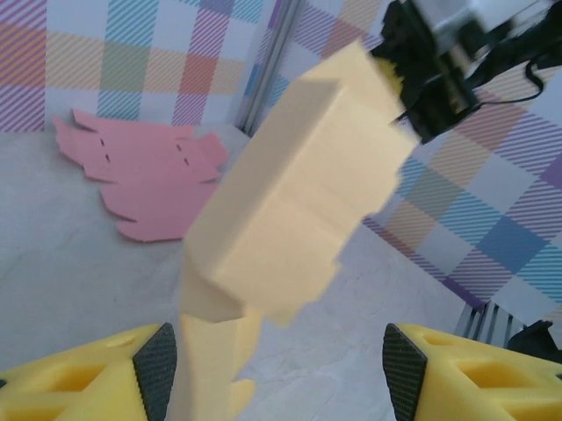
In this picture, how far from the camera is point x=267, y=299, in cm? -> 14.4
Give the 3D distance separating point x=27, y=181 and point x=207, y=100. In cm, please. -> 45.6
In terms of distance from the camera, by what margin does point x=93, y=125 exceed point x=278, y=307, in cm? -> 47.3
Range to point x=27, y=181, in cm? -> 47.7
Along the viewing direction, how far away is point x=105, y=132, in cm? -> 62.7
